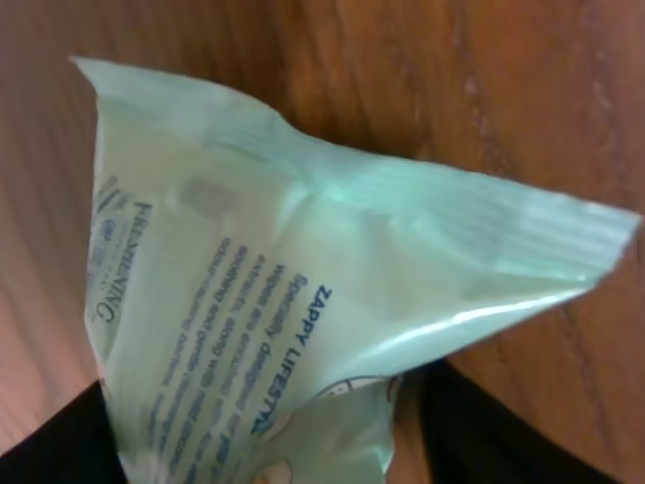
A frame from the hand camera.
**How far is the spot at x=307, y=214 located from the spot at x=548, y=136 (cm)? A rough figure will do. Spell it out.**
four centimetres

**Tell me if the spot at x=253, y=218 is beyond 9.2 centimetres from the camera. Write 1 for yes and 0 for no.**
0

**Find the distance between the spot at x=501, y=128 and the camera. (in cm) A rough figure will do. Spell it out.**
seven centimetres

